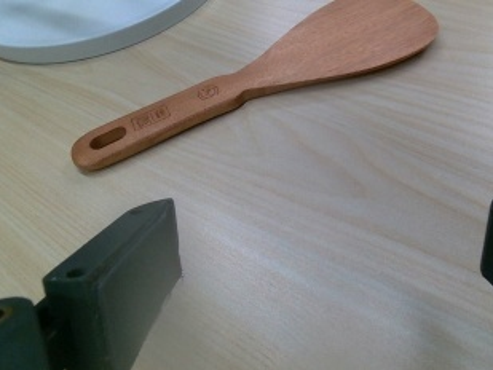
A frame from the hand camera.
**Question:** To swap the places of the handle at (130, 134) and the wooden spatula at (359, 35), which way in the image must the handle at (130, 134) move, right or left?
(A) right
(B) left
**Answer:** A

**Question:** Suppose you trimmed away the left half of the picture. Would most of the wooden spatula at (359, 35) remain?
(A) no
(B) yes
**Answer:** B

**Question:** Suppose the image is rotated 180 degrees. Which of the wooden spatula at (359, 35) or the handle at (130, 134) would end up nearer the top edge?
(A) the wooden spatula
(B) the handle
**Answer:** B

